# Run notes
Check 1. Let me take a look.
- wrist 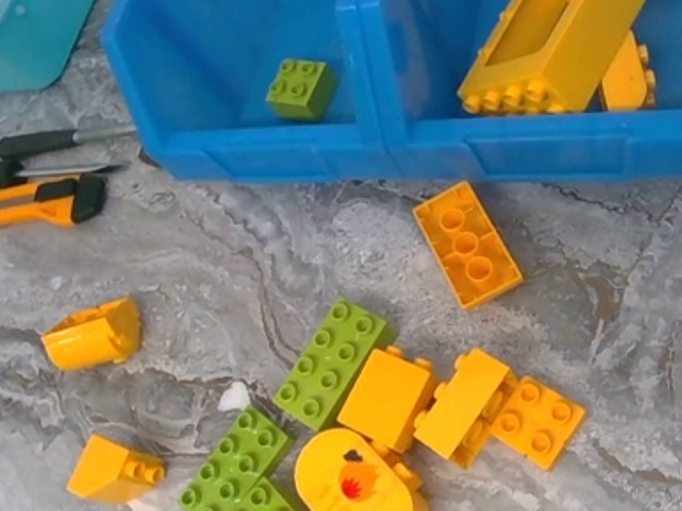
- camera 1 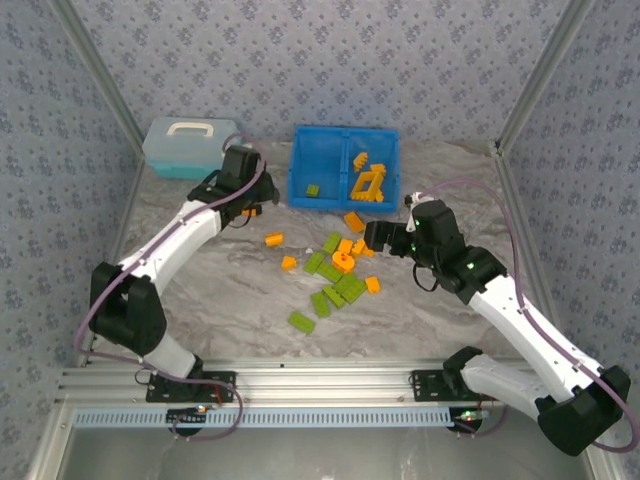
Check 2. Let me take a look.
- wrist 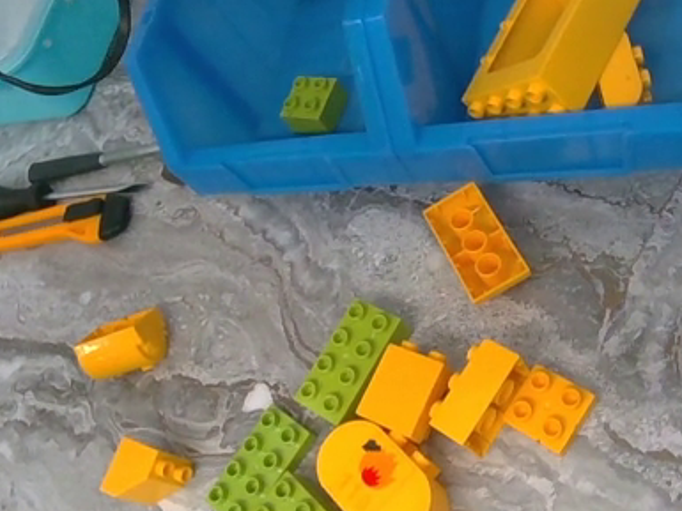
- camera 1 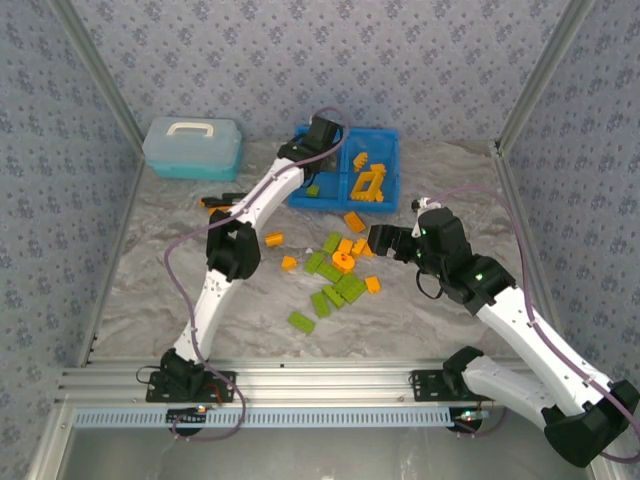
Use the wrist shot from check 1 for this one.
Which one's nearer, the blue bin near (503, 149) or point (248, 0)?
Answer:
blue bin near (503, 149)
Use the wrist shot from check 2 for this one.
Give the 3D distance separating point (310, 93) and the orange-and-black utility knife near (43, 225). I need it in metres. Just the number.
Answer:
0.239
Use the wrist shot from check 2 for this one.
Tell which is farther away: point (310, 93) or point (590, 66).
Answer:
point (310, 93)
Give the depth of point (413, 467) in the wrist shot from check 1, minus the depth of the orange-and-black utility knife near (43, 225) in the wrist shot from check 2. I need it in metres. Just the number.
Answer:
-0.217
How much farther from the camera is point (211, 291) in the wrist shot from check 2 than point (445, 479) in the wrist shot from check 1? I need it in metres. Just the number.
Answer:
0.135
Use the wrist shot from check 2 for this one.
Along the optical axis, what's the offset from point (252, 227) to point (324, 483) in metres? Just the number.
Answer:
-0.141
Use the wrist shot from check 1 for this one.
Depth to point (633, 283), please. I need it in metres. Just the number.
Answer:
0.318
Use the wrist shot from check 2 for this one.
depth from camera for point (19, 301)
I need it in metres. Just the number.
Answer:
0.530
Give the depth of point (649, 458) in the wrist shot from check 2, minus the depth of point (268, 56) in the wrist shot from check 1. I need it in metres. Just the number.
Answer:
-0.197
